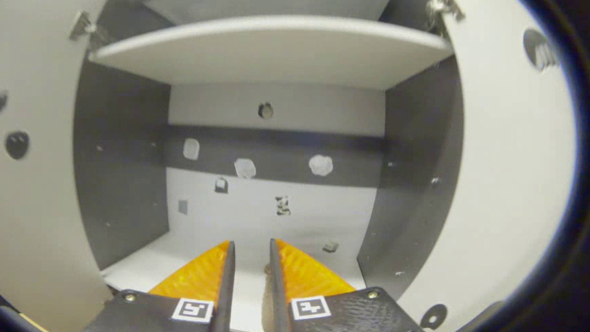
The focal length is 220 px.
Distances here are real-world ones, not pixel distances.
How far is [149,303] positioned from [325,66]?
0.340 m

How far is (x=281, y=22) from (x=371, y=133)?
1.129ft

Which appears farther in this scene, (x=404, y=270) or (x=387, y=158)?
(x=387, y=158)

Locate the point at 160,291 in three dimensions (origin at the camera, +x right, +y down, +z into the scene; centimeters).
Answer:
(-5.8, 6.9, 7.4)

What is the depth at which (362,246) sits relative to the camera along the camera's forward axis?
0.500 metres

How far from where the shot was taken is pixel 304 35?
0.612ft

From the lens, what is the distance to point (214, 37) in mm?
183

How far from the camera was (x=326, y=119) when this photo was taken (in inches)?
17.63

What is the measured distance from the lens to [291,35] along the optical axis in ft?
0.616

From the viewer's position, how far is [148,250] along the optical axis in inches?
15.29

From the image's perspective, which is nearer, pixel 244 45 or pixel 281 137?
pixel 244 45

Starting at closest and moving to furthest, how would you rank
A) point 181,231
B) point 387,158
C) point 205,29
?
point 205,29, point 387,158, point 181,231

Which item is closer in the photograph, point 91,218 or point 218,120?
point 91,218

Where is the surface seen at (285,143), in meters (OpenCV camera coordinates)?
(-0.020, -0.054, 0.458)

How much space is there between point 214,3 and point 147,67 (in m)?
0.190

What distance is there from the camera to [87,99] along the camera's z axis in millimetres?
198

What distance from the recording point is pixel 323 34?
0.181 metres

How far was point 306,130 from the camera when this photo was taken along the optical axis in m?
0.452

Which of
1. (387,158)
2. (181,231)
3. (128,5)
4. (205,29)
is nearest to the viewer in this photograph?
(205,29)

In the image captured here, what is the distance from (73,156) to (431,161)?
19.69 inches

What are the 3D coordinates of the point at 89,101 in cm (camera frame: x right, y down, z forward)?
(-29.6, -10.5, 20.5)

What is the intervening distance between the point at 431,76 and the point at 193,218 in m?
0.584

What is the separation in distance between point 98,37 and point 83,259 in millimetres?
405
